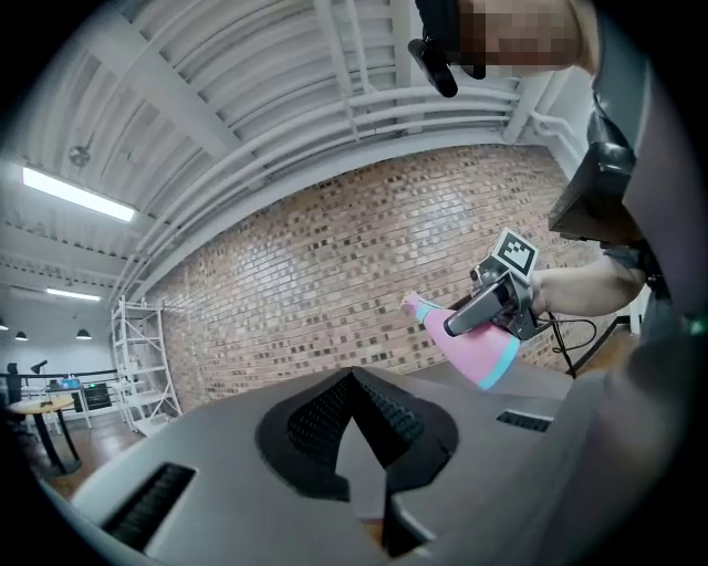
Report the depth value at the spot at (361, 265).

Roughly 124 centimeters.

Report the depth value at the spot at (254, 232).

Roughly 159 centimeters.

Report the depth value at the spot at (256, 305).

Roughly 136 centimeters.

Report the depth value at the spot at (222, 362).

Roughly 128 centimeters.

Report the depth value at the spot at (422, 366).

Roughly 97 centimeters.

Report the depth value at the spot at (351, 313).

Roughly 116 centimeters.

